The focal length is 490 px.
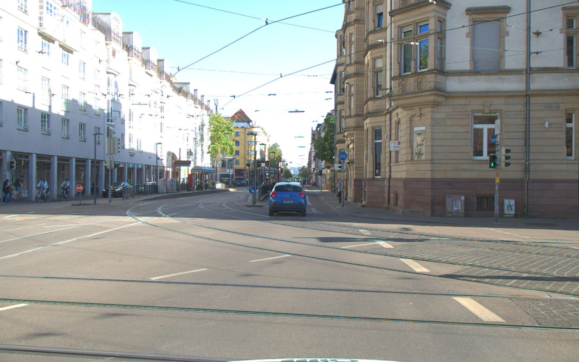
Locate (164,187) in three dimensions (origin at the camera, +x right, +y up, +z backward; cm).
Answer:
(-1234, -82, -4642)

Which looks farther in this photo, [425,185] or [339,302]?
[425,185]

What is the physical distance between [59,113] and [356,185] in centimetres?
2567

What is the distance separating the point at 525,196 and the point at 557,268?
45.1 feet

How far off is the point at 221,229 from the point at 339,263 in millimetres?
7150

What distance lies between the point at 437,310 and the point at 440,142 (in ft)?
56.6

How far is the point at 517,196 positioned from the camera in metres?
22.2

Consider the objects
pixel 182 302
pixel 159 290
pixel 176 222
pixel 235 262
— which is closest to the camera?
pixel 182 302

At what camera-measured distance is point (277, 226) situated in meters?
17.3

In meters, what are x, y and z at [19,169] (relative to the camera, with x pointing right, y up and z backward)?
(-22.97, 0.67, -40.71)

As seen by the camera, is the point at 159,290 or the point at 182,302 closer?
the point at 182,302

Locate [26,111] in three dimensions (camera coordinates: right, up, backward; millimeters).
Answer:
(-20037, 4771, -36469)

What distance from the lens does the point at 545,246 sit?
41.7 feet

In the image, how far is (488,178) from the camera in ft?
73.5

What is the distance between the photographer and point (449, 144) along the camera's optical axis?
893 inches

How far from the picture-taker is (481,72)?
2238 centimetres

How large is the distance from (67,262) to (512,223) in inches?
672

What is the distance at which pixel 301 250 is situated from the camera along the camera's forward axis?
466 inches

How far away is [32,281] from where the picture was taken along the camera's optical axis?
839 centimetres

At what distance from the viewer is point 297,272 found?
9150 millimetres

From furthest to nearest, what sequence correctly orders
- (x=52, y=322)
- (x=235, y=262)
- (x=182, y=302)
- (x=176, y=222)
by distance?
(x=176, y=222)
(x=235, y=262)
(x=182, y=302)
(x=52, y=322)

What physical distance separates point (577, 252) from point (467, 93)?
39.0 ft
